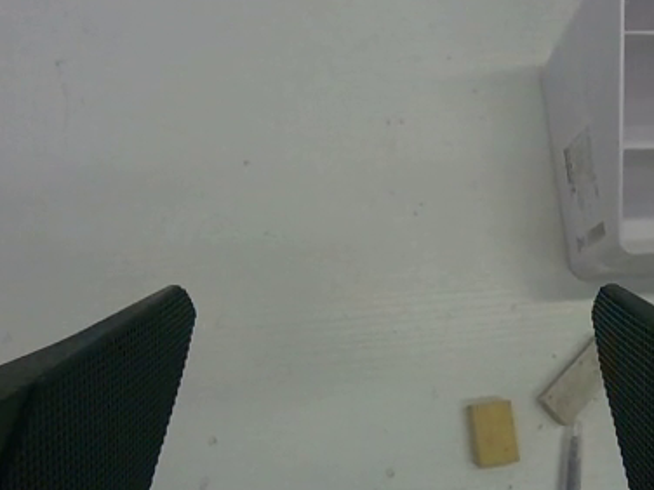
Of the surface at <289, 299> and the surface at <87, 377>, the one farther from the camera is the surface at <289, 299>.
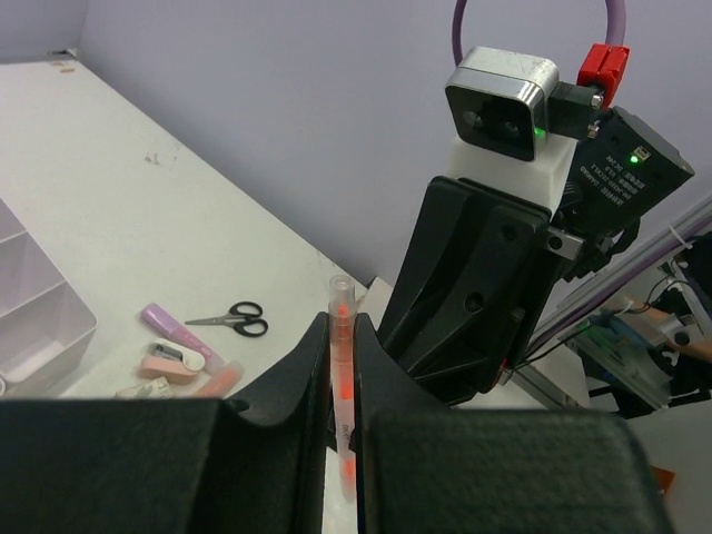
Of the surface at <439, 237> and the surface at <350, 421>, the one farther from the camera is the surface at <439, 237>.
